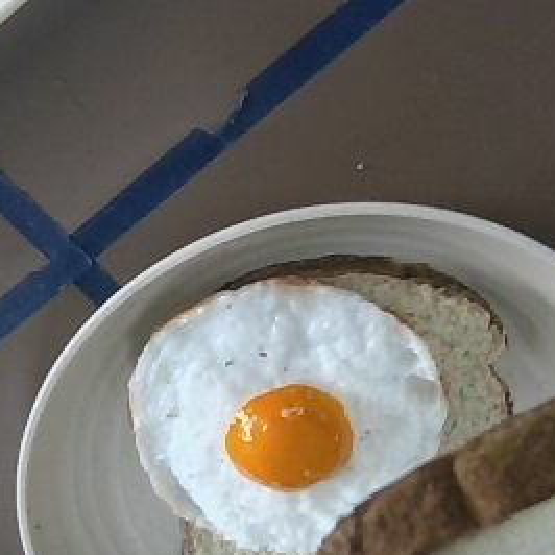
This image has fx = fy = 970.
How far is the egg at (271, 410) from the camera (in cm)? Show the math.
Actual span ≈ 8.8 cm
Edge pixels: (163, 496), (393, 315)
Span in the image = sqrt((393 - 163)^2 + (496 - 315)^2) = 293 px
Distance = focal length * actual span / span in the image = 970 * 8.8 / 293 = 29.1 cm
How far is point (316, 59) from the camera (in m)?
0.260
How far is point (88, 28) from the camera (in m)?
0.253
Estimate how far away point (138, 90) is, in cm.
26.1
